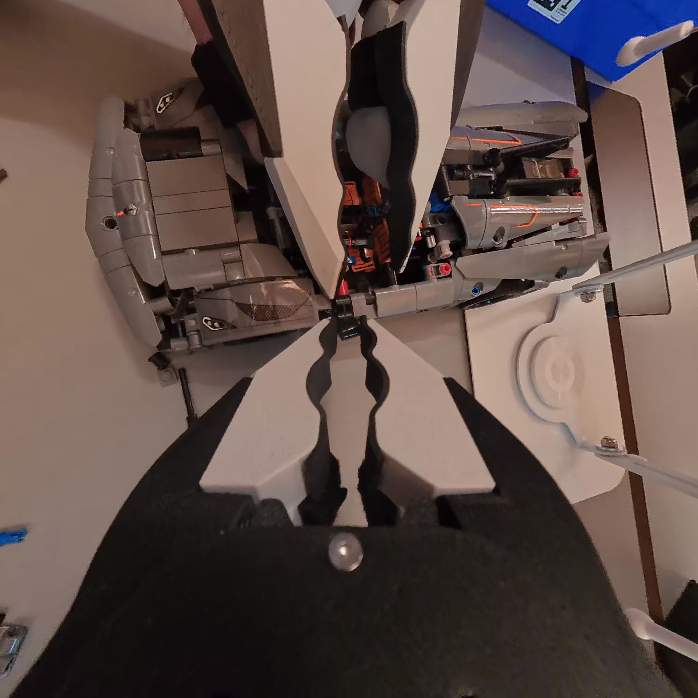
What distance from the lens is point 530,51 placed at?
0.944ft

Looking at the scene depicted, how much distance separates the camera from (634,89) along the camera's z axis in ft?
1.12

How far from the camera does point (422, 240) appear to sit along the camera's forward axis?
0.542ft

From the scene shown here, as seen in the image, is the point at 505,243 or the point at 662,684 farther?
the point at 505,243

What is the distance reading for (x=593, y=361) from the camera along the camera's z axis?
275 mm

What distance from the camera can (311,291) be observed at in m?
0.14

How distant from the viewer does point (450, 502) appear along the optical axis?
61mm

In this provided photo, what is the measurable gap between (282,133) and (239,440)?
0.306 ft

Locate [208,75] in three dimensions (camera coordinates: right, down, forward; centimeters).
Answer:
(-4.9, -9.6, 10.3)

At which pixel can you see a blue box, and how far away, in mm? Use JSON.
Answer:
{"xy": [585, 34], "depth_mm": 285}

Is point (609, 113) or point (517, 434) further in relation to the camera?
point (609, 113)

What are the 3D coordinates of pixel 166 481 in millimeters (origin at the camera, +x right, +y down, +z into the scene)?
(-40, 29, 64)

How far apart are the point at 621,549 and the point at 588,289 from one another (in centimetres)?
24.3

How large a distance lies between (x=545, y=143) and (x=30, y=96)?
28.0cm

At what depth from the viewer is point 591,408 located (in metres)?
0.27

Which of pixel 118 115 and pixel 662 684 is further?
pixel 118 115

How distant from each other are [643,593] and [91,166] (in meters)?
0.52

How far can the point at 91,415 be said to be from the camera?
0.496 feet
